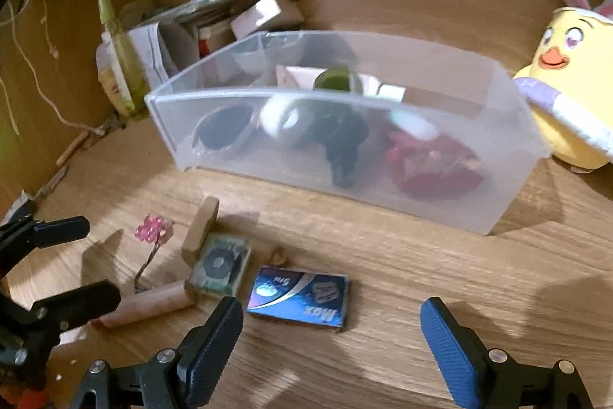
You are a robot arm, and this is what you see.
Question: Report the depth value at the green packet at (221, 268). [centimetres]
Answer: 13.3 centimetres

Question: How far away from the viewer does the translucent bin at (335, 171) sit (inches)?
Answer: 6.1 inches

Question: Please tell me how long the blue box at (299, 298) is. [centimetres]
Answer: 4.9 centimetres

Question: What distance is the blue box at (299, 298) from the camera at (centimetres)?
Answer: 12.7 centimetres

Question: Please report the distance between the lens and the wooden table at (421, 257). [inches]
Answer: 5.7 inches

